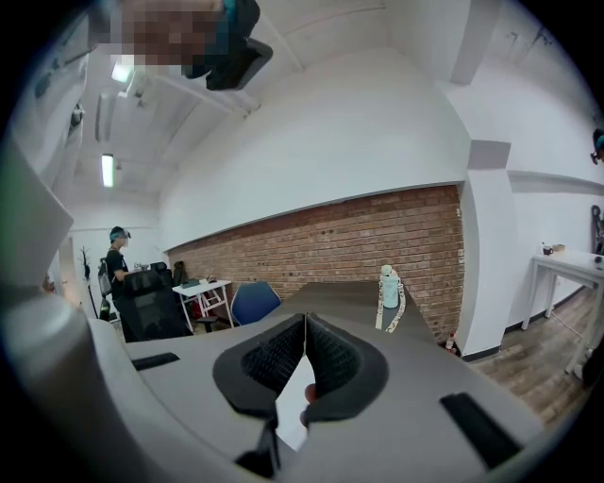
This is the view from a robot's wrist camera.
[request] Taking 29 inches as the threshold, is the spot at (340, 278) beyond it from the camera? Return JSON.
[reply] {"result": true}
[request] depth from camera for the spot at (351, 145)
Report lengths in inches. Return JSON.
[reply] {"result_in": 39.5}
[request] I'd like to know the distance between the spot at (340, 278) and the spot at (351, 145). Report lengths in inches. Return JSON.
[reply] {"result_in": 46.0}
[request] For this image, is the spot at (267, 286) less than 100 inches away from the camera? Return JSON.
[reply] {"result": true}
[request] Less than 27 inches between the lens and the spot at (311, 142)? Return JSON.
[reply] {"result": false}
